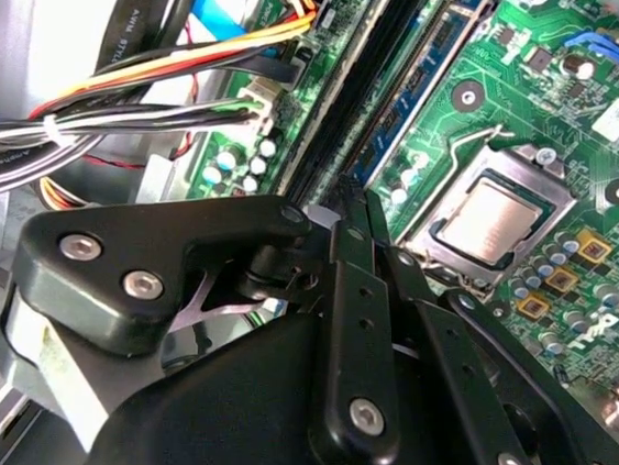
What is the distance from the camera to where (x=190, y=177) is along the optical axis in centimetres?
20.2

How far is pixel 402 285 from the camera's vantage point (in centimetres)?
11.6

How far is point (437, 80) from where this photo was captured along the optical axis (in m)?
0.154

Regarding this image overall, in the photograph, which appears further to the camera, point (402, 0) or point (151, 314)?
point (402, 0)

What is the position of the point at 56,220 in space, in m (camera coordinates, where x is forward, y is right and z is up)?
(0.078, -0.045, 0.002)

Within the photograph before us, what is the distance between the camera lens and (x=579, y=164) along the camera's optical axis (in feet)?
0.546

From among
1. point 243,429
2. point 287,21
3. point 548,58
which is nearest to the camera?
point 243,429

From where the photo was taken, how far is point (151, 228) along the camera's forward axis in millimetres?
88

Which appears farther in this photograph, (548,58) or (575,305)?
(575,305)

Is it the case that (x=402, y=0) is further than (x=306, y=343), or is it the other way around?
(x=402, y=0)

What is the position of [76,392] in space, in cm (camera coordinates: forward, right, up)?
(6.9, -3.7, -2.5)

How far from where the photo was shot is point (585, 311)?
20.2cm

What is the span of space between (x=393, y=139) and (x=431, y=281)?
72 mm

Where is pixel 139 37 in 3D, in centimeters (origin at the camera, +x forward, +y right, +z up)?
(11.5, -4.5, 5.1)

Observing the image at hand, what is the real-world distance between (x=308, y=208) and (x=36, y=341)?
8.4 cm

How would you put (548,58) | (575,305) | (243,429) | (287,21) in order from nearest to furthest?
(243,429)
(287,21)
(548,58)
(575,305)

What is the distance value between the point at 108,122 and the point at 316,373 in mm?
96

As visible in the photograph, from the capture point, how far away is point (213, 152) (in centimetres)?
18.4

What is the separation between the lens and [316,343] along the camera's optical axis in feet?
0.276

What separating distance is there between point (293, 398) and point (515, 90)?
0.139 meters

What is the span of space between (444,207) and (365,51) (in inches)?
2.74

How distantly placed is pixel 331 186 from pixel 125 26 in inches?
3.70

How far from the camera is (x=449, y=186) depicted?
0.176m
